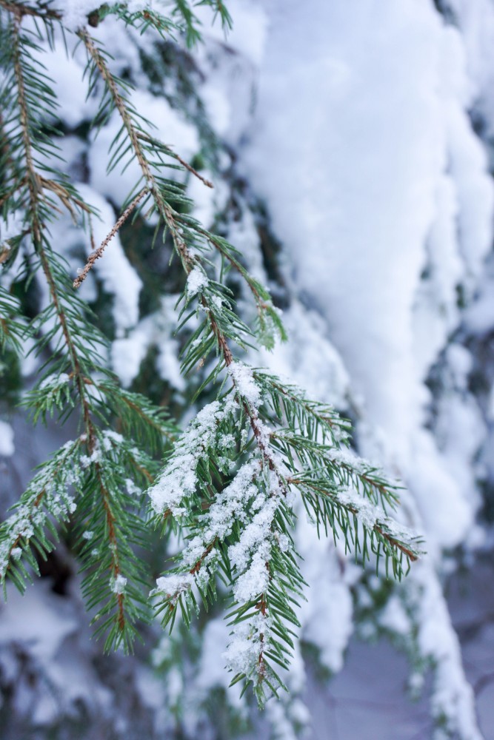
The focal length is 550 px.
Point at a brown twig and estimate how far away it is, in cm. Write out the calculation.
Pixel: (109, 238)
Opposite edges: (73, 286), (146, 187)
Apparent size = √((146 - 73)² + (286 - 187)²) = 123 px
Actual size ≈ 6.0 cm
Distance = focal length × actual size / apparent size = 550 × 6.0 / 123 = 26.8 cm
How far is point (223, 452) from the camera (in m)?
0.263
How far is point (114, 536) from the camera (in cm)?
30.1
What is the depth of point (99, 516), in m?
0.306
